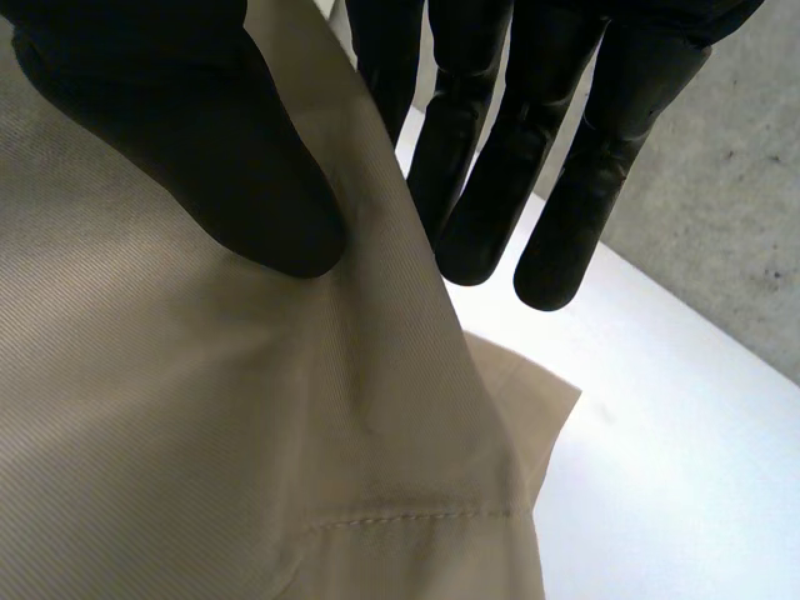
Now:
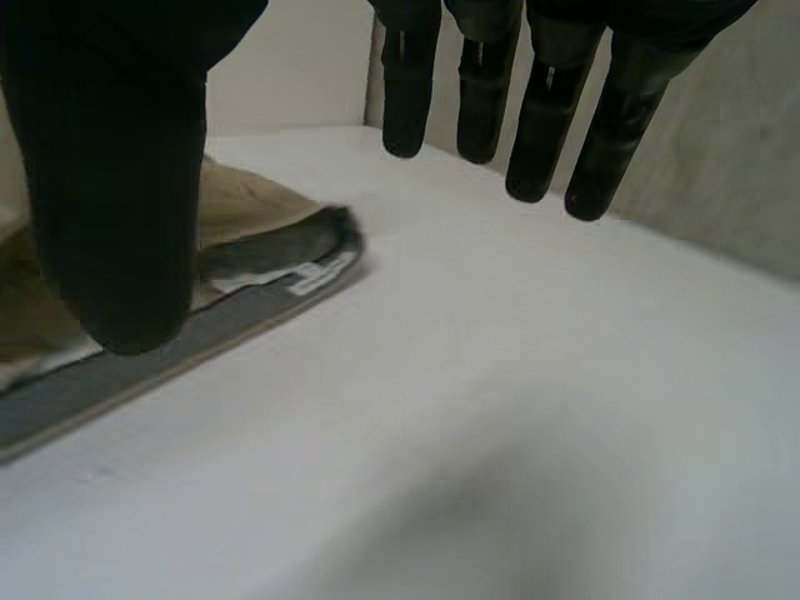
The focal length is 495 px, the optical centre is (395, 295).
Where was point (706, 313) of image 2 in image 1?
[627, 324]
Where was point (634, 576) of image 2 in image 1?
out of view
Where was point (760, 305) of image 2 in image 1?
[680, 332]
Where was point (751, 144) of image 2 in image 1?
[713, 164]
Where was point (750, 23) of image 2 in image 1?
[748, 31]
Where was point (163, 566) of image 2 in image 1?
out of view
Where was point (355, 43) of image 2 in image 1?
out of view
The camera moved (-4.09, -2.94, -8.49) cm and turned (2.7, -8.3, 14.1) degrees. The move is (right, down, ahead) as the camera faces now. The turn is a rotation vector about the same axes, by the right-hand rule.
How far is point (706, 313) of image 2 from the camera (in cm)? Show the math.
Same point in image 1: (627, 324)
Lens distortion: small
With the camera's turn undone = (627, 324) rotated by (-2.7, 8.3, -14.1) degrees = (724, 279)
Disparity in y = 279 - 313 = -34 px
Pixels from centre = 279 - 295 = -16 px
Depth = (focal length · move down - pixels from centre · move ahead) / disparity = (495 · (-2.94) - (-16) · (-8.49)) / (-34) = (-1455.3 - 135.84) / (-34) = -1591.14 / (-34) = 46.8 cm
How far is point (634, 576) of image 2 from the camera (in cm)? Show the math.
Same point in image 1: out of view, so can't triangulate
Depth ≈ 22.8 cm
